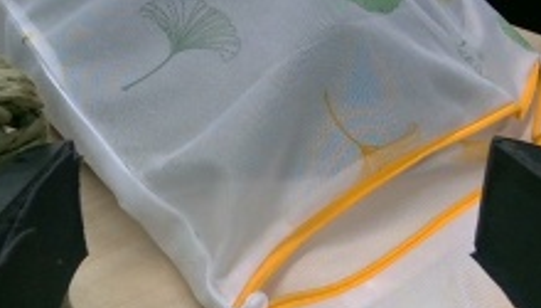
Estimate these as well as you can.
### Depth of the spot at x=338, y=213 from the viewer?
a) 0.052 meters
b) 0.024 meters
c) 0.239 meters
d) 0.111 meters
c) 0.239 meters

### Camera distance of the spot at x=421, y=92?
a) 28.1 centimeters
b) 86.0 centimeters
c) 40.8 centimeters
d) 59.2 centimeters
a) 28.1 centimeters

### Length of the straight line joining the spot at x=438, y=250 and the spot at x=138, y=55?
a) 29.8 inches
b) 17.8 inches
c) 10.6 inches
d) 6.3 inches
d) 6.3 inches

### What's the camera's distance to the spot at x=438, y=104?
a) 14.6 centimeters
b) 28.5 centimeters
b) 28.5 centimeters

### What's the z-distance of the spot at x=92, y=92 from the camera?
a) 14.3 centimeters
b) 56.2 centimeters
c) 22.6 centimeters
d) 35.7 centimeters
c) 22.6 centimeters

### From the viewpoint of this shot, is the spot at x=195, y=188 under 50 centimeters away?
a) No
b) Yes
b) Yes

